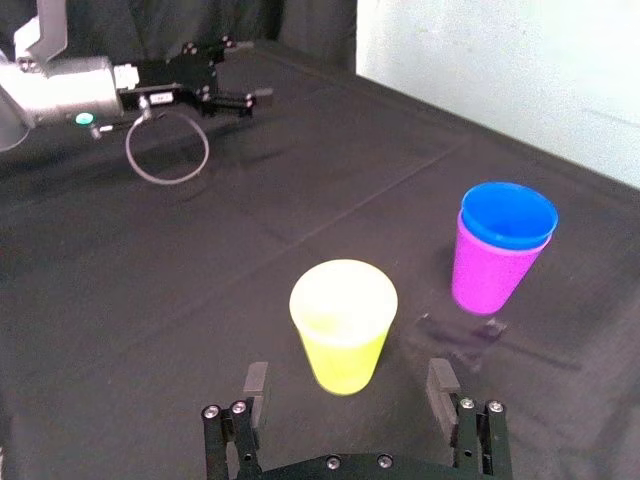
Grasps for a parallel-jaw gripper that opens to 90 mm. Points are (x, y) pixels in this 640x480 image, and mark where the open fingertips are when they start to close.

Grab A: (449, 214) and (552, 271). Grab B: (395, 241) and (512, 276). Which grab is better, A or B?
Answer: A

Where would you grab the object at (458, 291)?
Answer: [[442, 223], [557, 259]]

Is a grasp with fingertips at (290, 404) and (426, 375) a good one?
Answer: No

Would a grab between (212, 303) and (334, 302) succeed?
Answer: No

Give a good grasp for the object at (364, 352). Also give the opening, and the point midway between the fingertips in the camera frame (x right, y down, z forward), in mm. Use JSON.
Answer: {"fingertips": [[279, 324], [409, 326]], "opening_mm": 85, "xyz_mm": [13, 52, 259]}

